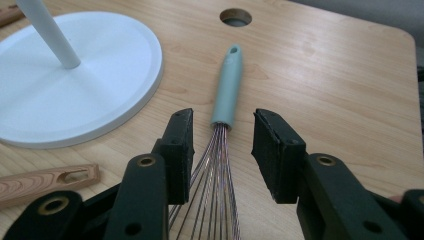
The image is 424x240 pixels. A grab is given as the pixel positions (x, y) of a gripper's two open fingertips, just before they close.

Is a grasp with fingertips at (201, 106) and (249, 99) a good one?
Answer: Yes

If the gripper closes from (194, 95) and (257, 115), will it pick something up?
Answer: Yes

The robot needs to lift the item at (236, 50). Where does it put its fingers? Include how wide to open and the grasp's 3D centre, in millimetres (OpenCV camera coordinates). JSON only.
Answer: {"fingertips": [[205, 99], [246, 108]], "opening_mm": 45, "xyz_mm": [15, -17, 234]}

